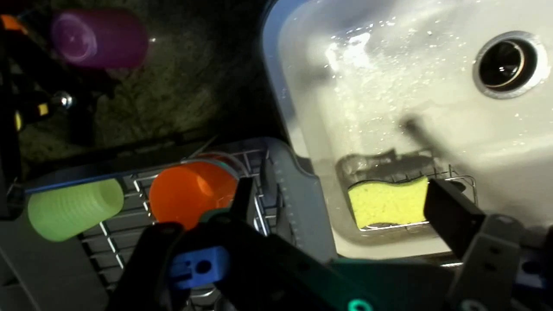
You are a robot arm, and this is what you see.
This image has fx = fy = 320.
Question: From where this photo was taken, how far away is the pale green cup at (75, 207)? In m, please.
Answer: 0.385 meters.

Question: Camera distance of the yellow sponge at (386, 201)? In m, please.
Answer: 0.481 meters.

Question: Distance from the purple cup at (104, 39) to the white sink at (362, 117)? In m, please.
Answer: 0.440 meters.

Question: Estimate, in the real 3D scene, the distance from the pale green cup at (75, 207) to the yellow sponge at (386, 201). In m, please.
Answer: 0.421 meters.

